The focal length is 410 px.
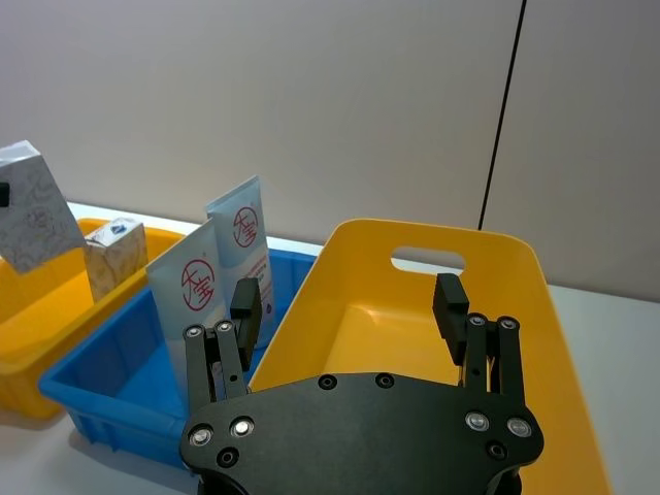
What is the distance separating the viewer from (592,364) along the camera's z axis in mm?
435

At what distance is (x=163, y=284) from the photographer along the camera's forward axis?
28.1cm

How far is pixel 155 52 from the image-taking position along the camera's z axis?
575 mm

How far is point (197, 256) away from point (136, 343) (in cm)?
17.1

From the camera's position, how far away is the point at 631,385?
0.413m

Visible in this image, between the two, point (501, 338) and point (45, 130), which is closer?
point (501, 338)

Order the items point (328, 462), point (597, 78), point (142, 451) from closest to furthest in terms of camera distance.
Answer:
point (328, 462) < point (142, 451) < point (597, 78)

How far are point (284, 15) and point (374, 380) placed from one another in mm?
501

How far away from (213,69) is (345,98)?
194 millimetres

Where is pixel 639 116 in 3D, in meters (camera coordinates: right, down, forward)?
(0.334, -0.141, 0.435)

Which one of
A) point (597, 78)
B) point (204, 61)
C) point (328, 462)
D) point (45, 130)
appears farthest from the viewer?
point (45, 130)

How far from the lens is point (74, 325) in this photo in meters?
0.370

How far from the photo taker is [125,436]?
0.328m

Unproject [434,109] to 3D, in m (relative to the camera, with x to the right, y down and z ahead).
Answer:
(0.126, -0.168, 0.497)

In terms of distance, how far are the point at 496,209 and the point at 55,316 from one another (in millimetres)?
574

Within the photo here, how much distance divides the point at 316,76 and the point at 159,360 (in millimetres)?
390

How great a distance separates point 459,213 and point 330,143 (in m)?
0.202

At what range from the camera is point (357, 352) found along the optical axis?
1.476ft

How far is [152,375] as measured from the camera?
0.416 meters

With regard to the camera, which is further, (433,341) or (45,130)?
(45,130)

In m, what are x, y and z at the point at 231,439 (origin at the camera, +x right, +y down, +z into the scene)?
(-0.027, 0.052, 0.108)

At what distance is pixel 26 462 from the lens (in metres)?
0.339

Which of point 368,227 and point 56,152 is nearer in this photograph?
point 368,227
